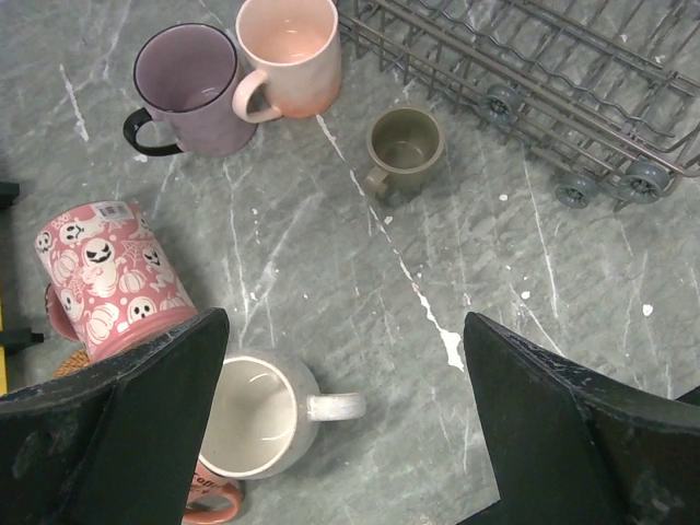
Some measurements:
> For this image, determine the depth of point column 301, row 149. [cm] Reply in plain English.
The distance between the camera and point column 301, row 149 comes out to 42.9 cm.
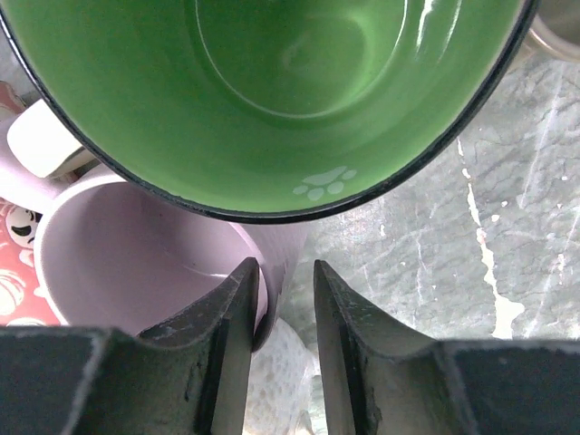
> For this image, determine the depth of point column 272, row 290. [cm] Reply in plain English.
The distance between the camera and point column 272, row 290 comes out to 11.5 cm.
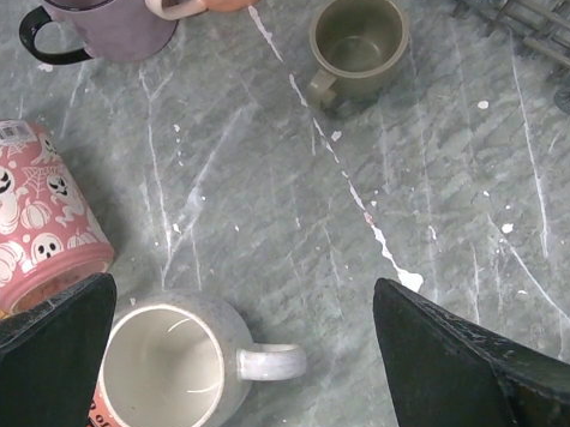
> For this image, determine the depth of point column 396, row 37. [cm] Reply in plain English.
The distance between the camera and point column 396, row 37 comes out to 34.0 cm.
